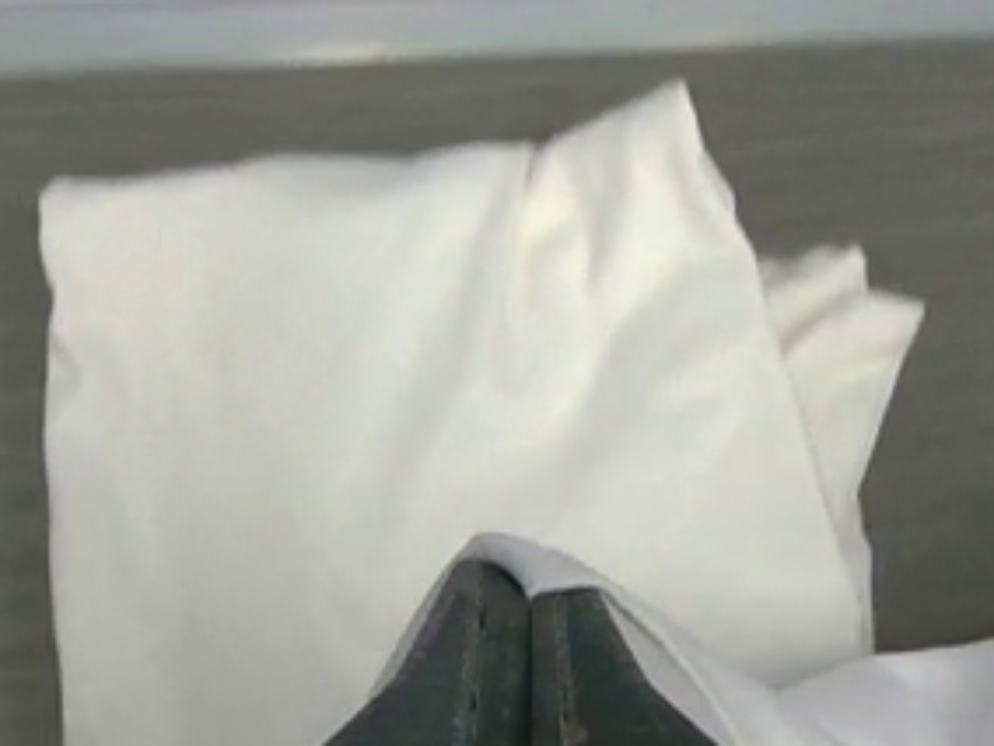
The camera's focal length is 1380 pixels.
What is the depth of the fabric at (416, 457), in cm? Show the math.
True size ≈ 23.6 cm
Opposite edges: (49, 514), (890, 384)
Size in pixels = √((890 − 49)² + (514 − 384)²) = 851 px
Distance from the camera = focal length × true size ÷ size in pixels = 1380 × 23.6 ÷ 851 = 38.3 cm
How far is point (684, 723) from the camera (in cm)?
9.9
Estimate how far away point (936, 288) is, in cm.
45.2
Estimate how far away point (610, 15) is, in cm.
47.7
